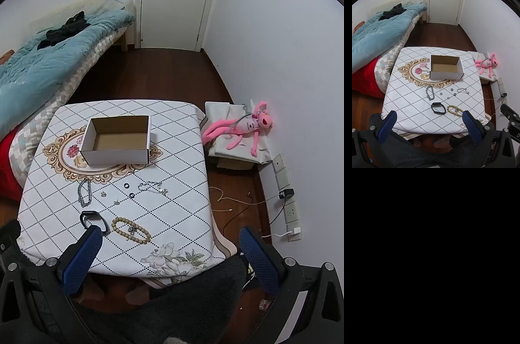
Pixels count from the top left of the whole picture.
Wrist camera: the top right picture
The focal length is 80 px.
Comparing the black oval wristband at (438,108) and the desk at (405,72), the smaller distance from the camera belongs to the black oval wristband.
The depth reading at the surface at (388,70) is 459 mm.
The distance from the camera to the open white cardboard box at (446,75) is 407 mm.
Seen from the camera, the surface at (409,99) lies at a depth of 371 mm.
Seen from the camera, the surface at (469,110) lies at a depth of 373 mm.
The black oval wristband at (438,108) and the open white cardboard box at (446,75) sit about 167 mm from each other.
